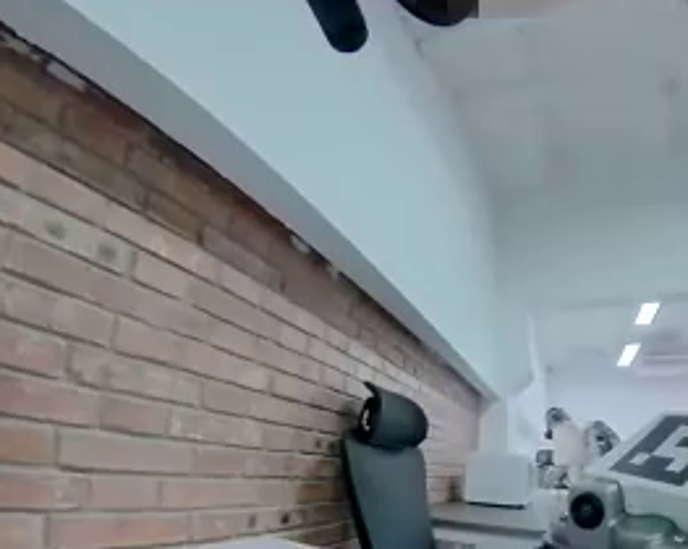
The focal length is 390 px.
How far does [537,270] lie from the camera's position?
104.09 inches

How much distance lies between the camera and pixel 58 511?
385 mm

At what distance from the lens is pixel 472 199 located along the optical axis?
7.388 feet

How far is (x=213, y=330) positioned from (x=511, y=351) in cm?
223.6

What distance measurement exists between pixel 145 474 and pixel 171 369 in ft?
0.577

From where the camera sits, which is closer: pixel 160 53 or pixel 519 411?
pixel 160 53

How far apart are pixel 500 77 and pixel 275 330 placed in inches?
83.28

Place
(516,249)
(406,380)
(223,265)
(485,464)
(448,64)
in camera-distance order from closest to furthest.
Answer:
(223,265) < (406,380) < (485,464) < (448,64) < (516,249)

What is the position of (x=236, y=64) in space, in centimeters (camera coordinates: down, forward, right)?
(-38.8, 70.1, -18.8)

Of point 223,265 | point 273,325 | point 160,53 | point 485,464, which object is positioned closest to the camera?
point 160,53

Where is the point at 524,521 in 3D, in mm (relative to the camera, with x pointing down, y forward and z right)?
(845, 1134, 660)

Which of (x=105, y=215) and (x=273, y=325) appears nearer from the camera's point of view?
(x=105, y=215)

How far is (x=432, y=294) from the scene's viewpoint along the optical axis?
1.383m

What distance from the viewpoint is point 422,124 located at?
163.9 cm

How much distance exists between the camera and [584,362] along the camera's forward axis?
3579 millimetres

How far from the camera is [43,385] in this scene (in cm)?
42.7

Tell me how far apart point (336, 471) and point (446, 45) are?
6.360 feet

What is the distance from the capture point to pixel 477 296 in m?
2.035

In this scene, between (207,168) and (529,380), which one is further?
(529,380)

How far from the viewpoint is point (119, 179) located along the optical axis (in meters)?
0.607

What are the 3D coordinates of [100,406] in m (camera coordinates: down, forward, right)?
(0.171, 0.487, -0.351)

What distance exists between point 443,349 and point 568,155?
1896 mm

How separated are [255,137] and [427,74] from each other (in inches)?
58.59
